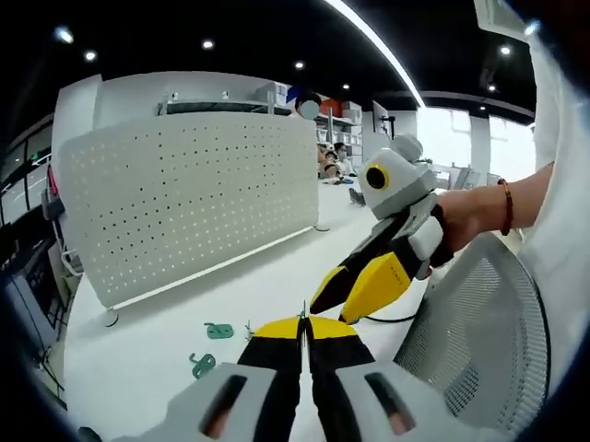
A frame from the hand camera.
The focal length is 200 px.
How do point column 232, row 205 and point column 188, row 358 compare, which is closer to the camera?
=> Point column 188, row 358, by the look of it.
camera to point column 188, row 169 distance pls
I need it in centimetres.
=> Approximately 35.0 centimeters.
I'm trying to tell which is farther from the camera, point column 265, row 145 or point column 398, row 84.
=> Point column 398, row 84 is farther.
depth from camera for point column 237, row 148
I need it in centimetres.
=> I'd say 42.3 centimeters.
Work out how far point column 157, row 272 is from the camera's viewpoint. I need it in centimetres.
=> About 33.6 centimeters from the camera.
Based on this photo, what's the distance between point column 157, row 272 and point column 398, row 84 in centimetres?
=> My estimate is 525.8 centimeters.
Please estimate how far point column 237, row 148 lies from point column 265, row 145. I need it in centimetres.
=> approx 8.4 centimeters
